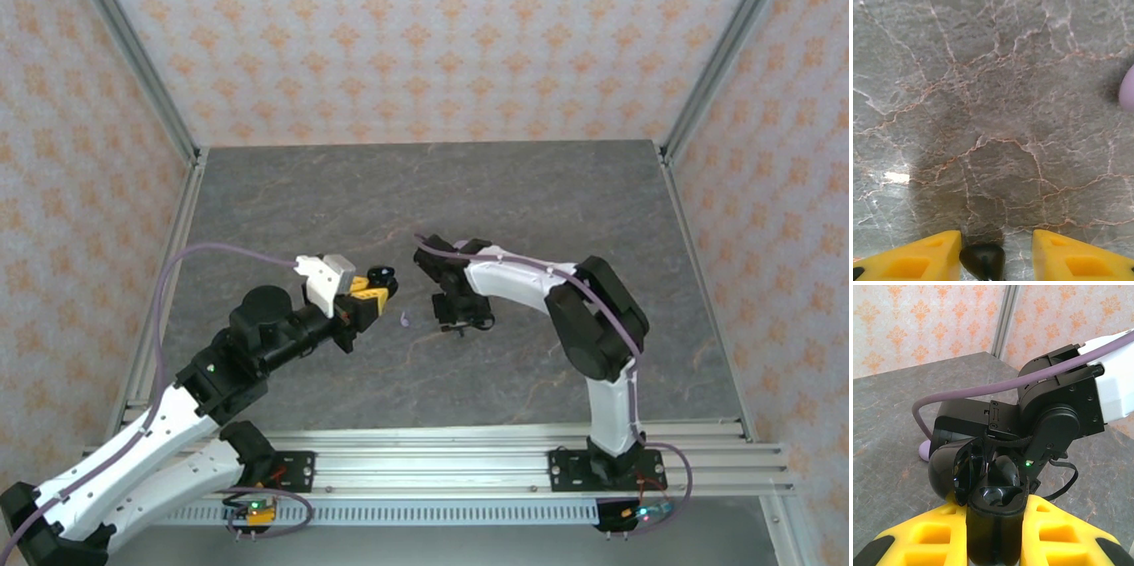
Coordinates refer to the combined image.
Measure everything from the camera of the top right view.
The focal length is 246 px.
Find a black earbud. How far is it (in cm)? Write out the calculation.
Position in the image: (984, 260)
Opposite edges: (975, 277), (1004, 251)
Apparent size = √((1004 - 975)² + (277 - 251)²) = 39 px
True size ≈ 1.4 cm
Distance from the camera = focal length · true size / apparent size = 246 · 1.4 / 39 = 8.8 cm
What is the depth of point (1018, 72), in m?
0.071
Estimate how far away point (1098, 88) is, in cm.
7.3
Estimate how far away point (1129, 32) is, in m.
0.067
